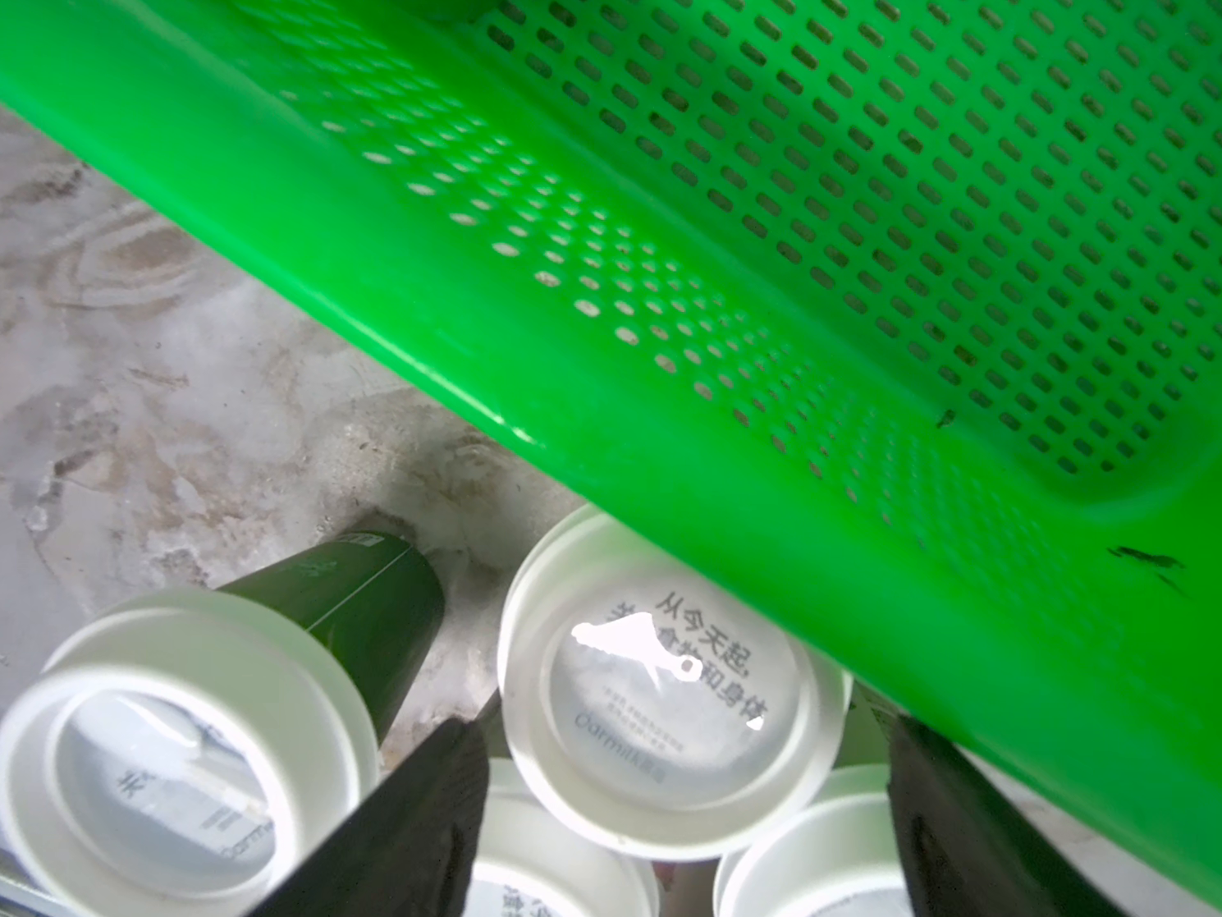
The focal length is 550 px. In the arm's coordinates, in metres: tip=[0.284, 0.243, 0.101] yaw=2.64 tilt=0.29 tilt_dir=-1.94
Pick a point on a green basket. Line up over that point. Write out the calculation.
Green basket: pixel (964, 277)
Spot straight below the gripper: (693, 688)
Error right in the image ~ 0.073 m
Error up in the image ~ 0.079 m
Image right, in the arm's axes = (cos(yaw), sin(yaw)) = (cos(2.64), sin(2.64)) = (-0.877, 0.481)
Image up, in the arm's axes = (-sin(yaw), cos(yaw)) = (-0.481, -0.877)
Move = error right * image right + error up * image up = 0.073 * (-0.877, 0.481) + 0.079 * (-0.481, -0.877) = (-0.102, -0.034) m
Goal = tip + move = (0.284, 0.243) + (-0.102, -0.034) = (0.182, 0.209) m
Distance to move = sqrt((-0.102)**2 + (-0.034)**2) = 0.108 m
Lined up before the move (within 0.02 m)? 0.108 >= 0.02, so no
